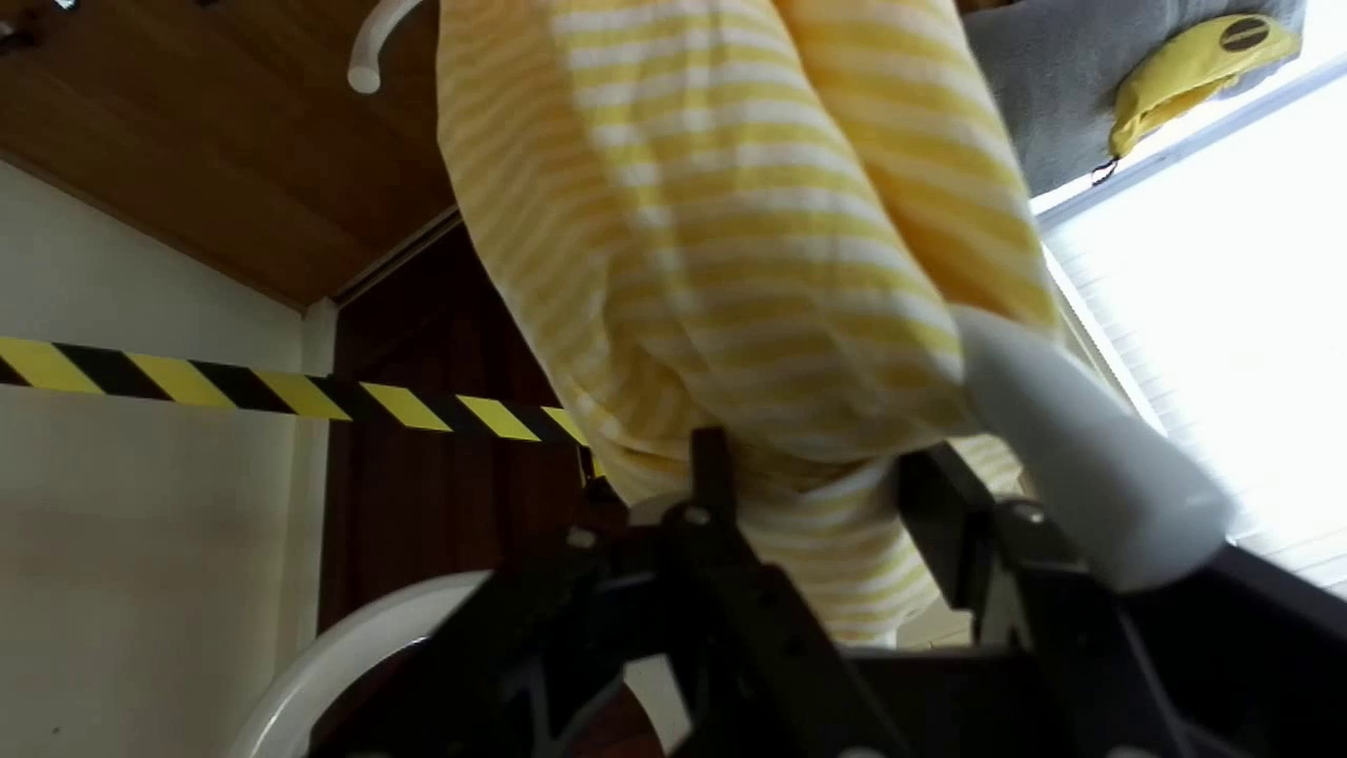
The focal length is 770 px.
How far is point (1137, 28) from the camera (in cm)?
78.0
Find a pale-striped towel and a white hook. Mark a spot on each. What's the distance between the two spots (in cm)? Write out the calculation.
Pale-striped towel: at (737, 212), depth ≈ 13.4 cm
White hook: at (1094, 454), depth ≈ 9.8 cm
Gap in the image plane ≈ 5.8 cm
Depth gap = 13.4 - 9.8 = 3.6 cm
Total distance = sqrt(gap in the image plane^2 + depth gap^2) = sqrt(5.8^2 + 3.6^2) = 6.8 cm
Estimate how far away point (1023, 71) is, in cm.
82.0
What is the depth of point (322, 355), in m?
1.76
